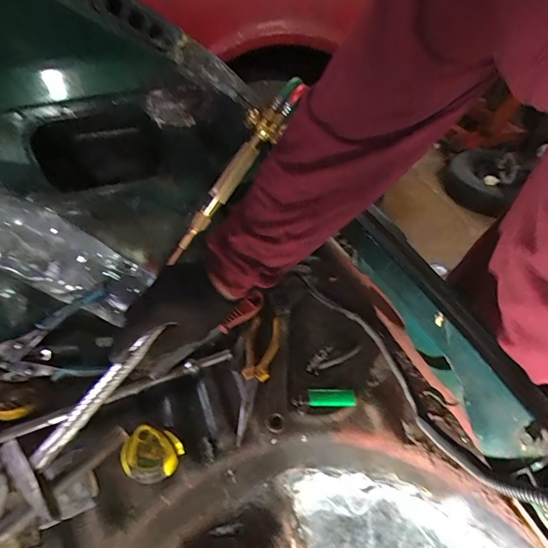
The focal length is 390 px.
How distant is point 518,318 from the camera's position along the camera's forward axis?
0.324m

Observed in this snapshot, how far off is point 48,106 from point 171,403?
45.3 cm

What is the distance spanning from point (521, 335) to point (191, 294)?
333 millimetres

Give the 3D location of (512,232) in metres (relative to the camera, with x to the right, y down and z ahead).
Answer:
(0.211, -0.037, 0.346)

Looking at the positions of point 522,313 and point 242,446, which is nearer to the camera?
point 522,313

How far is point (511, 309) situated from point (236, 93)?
503mm

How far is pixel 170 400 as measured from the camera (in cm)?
57.5

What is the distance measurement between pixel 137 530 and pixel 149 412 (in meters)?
0.141

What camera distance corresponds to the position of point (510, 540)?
48.9 centimetres

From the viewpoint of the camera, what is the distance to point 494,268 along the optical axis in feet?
1.227

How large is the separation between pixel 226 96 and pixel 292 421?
0.504 meters

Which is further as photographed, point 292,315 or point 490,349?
point 292,315

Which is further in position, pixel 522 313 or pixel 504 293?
pixel 504 293

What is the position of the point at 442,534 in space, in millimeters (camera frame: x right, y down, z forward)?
(239, 369, 555)

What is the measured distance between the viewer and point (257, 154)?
24.91 inches

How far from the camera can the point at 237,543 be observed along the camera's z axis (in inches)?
22.45

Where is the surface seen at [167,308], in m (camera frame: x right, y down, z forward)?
(-0.124, 0.040, 0.458)

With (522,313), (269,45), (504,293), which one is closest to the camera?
(522,313)

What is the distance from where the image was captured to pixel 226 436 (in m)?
0.536

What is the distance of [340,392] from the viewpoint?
57.2 cm

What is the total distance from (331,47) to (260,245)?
4.382 feet

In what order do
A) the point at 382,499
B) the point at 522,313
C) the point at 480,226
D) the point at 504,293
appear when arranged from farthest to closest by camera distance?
the point at 480,226
the point at 382,499
the point at 504,293
the point at 522,313

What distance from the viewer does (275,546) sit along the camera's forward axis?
0.573 meters
